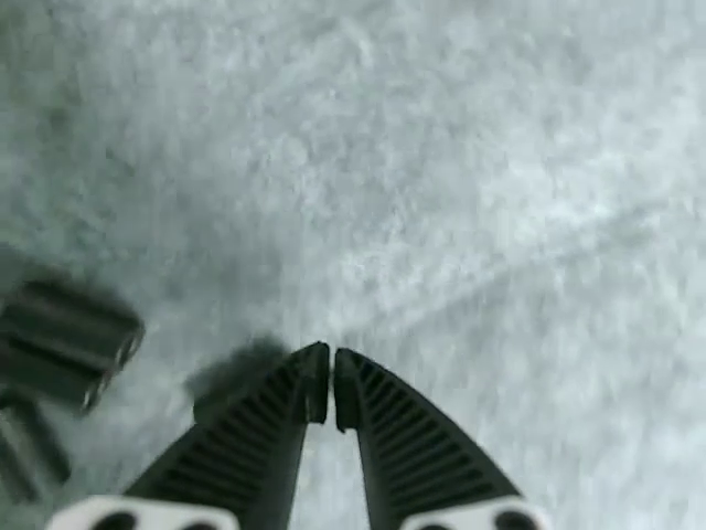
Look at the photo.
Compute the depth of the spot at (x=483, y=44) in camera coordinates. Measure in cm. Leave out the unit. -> 12.8
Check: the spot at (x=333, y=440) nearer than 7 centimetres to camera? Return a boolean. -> false
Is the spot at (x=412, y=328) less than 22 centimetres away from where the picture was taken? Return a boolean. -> true
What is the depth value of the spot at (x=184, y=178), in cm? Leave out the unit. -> 14.2
